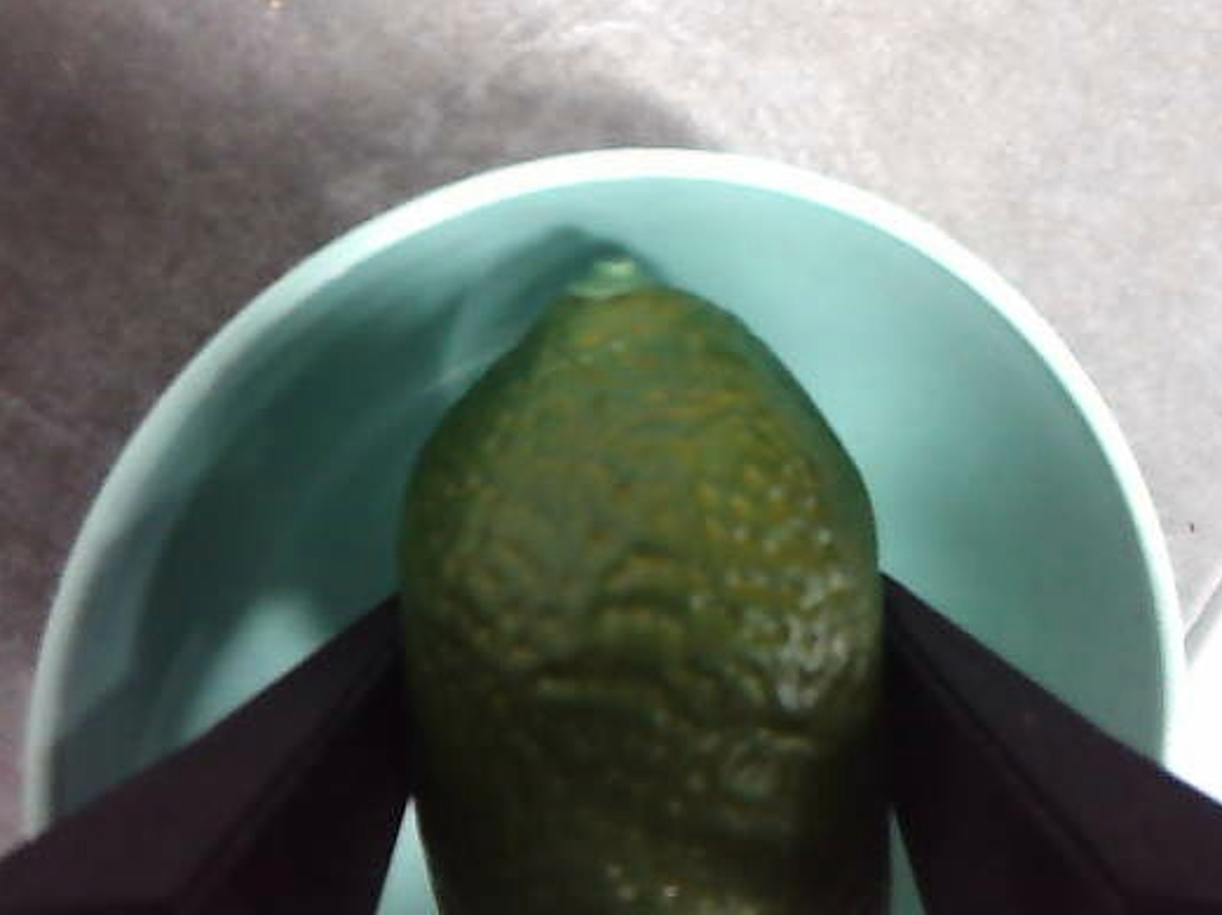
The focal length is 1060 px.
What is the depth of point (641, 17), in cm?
17.1
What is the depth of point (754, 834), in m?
0.082
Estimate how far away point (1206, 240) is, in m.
0.195
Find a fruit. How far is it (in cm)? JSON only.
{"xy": [643, 585], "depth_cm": 8.4}
